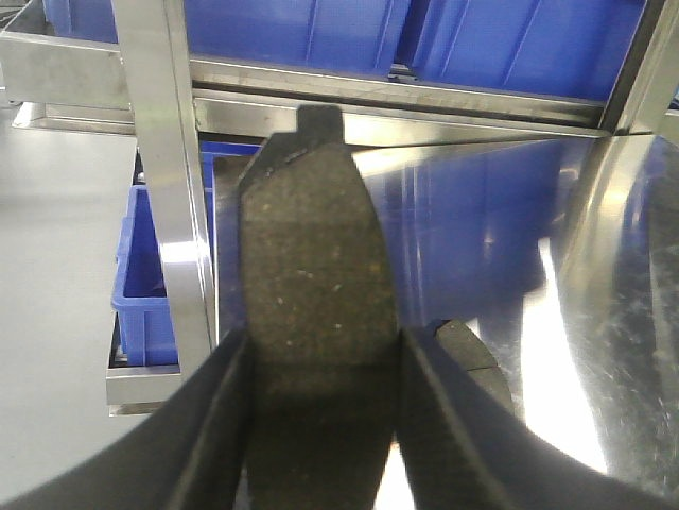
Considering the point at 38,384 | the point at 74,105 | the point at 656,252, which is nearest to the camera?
the point at 656,252

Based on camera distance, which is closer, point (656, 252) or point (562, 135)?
point (656, 252)

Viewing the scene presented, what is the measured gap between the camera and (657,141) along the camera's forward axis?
0.712m

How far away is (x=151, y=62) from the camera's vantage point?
534 mm

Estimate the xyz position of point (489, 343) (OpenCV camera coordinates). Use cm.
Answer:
(12.5, 8.5, 40.2)

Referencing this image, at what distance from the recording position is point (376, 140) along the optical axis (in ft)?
2.162

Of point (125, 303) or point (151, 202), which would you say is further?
point (125, 303)

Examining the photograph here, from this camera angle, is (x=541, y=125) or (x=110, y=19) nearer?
(x=110, y=19)

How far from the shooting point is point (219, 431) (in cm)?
8.2

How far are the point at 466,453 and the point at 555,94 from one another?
32.24 inches

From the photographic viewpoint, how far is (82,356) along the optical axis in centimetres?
138.8

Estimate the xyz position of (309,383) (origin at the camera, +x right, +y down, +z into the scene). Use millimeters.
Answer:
(-4, 32, 110)

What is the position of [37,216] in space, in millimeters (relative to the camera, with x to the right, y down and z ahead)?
(-1050, -63, 1913)

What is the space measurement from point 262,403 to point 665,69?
30.53 inches

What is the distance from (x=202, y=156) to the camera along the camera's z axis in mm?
632

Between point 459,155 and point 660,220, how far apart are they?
22.6 centimetres

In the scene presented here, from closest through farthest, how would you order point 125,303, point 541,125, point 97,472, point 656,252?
point 97,472
point 656,252
point 541,125
point 125,303

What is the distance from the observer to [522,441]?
0.245 feet

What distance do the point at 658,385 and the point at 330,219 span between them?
0.377 m

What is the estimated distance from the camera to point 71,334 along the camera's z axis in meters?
1.452

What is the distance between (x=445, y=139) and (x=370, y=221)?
599mm

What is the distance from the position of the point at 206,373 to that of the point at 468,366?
31.0cm

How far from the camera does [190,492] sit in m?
0.065
